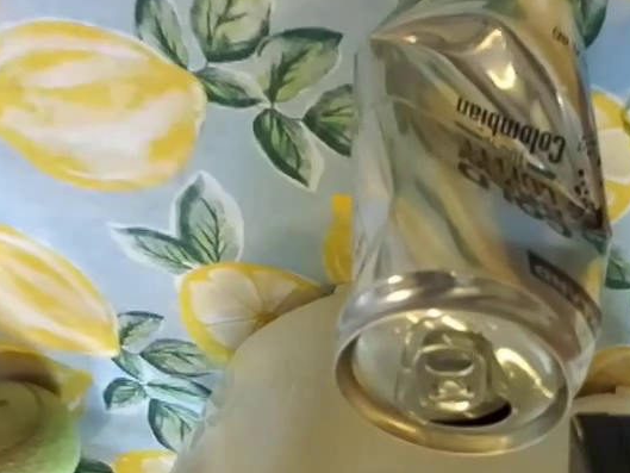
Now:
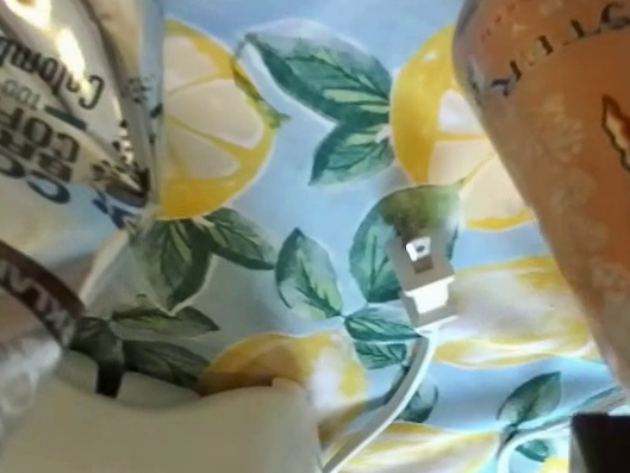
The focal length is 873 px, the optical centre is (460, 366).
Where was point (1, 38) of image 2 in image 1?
[493, 114]
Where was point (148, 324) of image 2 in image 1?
hidden
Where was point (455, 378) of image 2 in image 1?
out of view
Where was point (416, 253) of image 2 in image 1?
out of view
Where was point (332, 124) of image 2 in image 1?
out of view
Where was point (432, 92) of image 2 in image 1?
out of view
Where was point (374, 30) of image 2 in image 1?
out of view
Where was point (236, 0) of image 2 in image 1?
out of view
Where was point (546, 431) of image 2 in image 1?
out of view
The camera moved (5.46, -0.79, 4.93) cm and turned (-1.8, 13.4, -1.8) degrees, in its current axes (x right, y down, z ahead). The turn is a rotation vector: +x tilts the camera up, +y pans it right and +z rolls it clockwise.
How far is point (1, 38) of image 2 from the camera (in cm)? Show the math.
Same point in image 1: (493, 114)
Lens distortion: small
With the camera's turn undone = (493, 114) rotated by (1.8, -13.4, 1.8) degrees = (295, 77)
Disparity in x = 295 - 1 = 294 px
Pixels from centre = 295 - 460 = -165 px
Depth = (focal length * move right - pixels from centre * move ahead) / disparity = (873 * 5.46 - (-165) * 4.93) / 294 = (4766.58 - (-813.45)) / 294 = 5580.03 / 294 = 19.0 cm
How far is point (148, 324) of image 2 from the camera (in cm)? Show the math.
Same point in image 1: hidden, so can't triangulate
Depth by eye: about 33.8 cm
